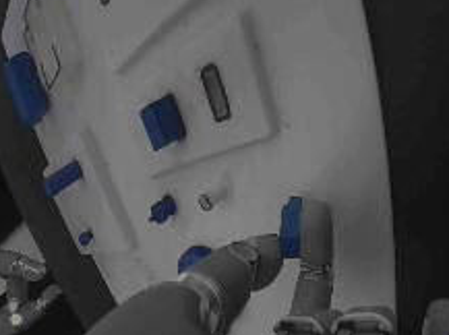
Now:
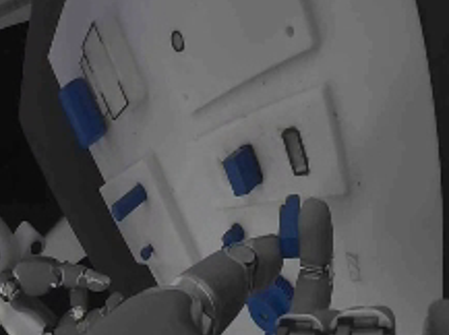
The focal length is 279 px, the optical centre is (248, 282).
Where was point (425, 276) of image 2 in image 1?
[371, 233]
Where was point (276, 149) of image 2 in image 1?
[195, 94]
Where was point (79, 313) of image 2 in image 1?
[14, 304]
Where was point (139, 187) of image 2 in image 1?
[75, 162]
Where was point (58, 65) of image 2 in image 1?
[9, 43]
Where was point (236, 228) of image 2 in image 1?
[167, 199]
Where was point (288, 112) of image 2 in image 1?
[206, 48]
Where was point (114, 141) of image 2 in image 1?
[55, 117]
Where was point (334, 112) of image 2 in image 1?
[254, 43]
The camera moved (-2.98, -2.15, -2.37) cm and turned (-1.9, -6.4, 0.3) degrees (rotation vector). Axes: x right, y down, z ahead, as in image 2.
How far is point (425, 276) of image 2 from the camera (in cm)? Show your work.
In image 1: (371, 233)
Lens distortion: too large to triangulate
Depth by eye ≈ 14.8 cm
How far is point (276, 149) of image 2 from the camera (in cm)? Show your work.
In image 1: (195, 94)
Lens distortion: too large to triangulate
Depth by eye ≈ 15.8 cm
